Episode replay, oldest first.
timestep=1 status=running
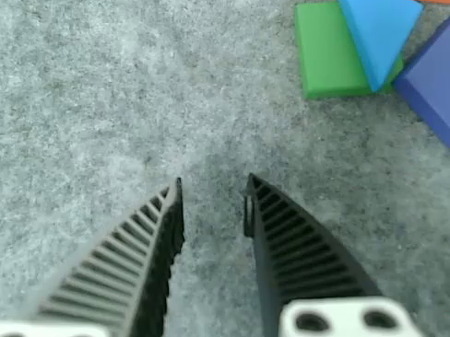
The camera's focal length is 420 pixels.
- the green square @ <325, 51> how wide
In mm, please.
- 19mm.
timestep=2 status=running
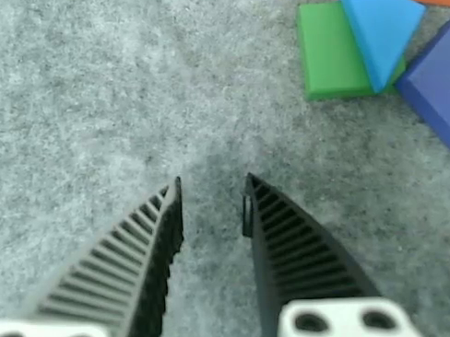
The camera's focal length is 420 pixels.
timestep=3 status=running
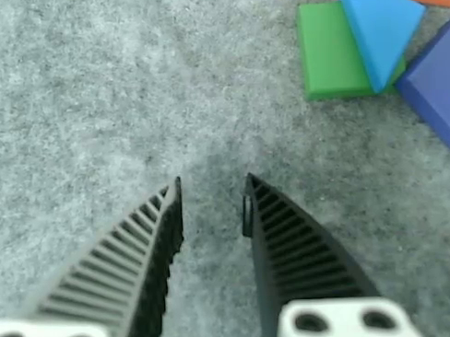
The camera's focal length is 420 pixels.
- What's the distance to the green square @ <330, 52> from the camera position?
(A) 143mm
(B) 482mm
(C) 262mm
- (A)
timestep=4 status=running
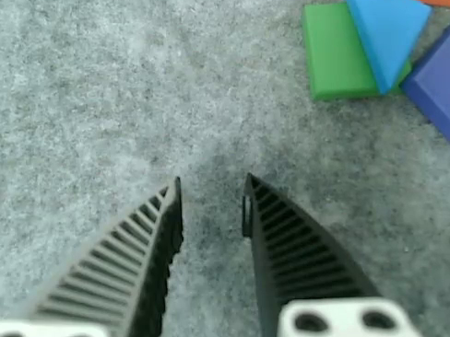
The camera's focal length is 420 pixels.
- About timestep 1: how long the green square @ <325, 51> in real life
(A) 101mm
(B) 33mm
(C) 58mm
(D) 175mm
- (B)
